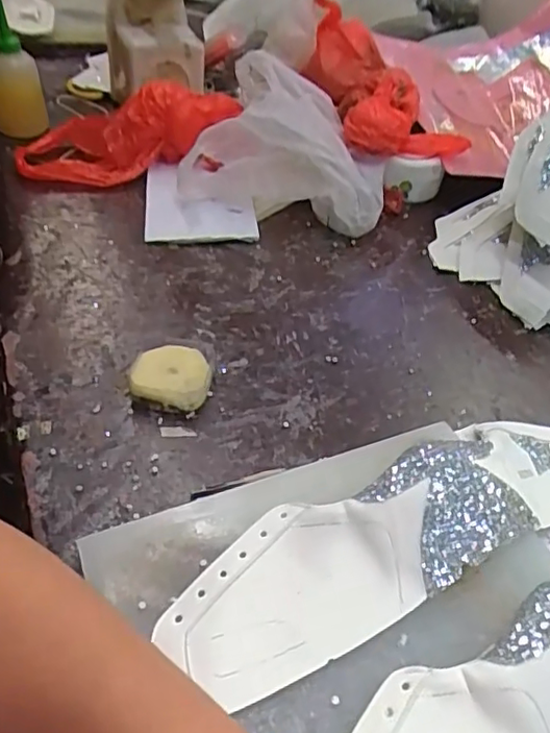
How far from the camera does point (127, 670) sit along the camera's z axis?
0.251 meters

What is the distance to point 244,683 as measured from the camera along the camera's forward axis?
31.0 centimetres

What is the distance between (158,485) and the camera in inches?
17.75

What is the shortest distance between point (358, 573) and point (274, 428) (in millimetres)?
171

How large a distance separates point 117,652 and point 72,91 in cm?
95.4

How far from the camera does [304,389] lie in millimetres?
532

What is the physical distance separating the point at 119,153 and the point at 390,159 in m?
0.348

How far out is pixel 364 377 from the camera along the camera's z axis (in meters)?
0.546

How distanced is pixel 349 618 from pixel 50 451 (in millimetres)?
254

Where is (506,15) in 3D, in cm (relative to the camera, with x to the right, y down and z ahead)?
(37.9, -57.4, 98.5)

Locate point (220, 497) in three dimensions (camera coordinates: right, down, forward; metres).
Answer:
(-0.035, 0.085, 0.399)

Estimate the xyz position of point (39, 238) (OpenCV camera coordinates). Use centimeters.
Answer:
(-25.6, -13.9, 66.5)

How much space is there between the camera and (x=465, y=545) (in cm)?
35.7

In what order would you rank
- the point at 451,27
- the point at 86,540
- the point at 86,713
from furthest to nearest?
the point at 451,27 → the point at 86,540 → the point at 86,713

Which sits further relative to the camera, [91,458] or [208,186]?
[208,186]

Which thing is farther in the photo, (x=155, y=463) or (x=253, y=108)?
(x=253, y=108)

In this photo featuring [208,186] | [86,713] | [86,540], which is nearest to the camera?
[86,713]

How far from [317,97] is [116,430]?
53.4cm

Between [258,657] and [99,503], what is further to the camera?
[99,503]

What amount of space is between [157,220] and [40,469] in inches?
13.12

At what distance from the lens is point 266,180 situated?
71.0 centimetres

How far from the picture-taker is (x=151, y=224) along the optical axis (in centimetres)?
67.1

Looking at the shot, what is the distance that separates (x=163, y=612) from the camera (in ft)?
1.104
